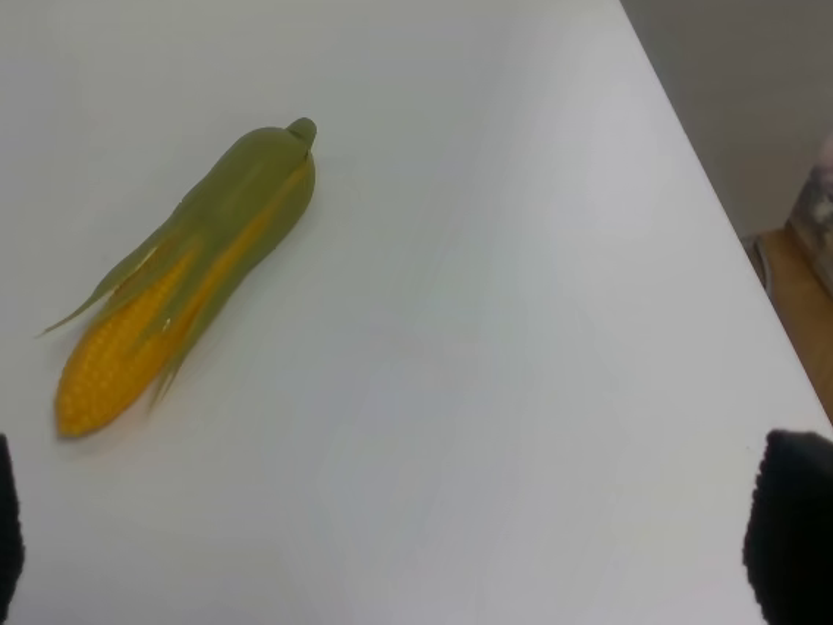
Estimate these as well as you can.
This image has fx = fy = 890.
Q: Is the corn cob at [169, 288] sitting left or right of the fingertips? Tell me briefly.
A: Left, no doubt.
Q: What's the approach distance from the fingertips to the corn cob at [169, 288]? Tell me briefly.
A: Approx. 27.5 cm.
